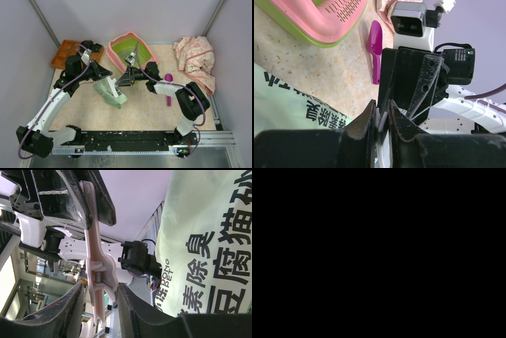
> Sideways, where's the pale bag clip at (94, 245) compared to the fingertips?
4 millimeters left.
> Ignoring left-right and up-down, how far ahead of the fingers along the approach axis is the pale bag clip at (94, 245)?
6 millimeters.
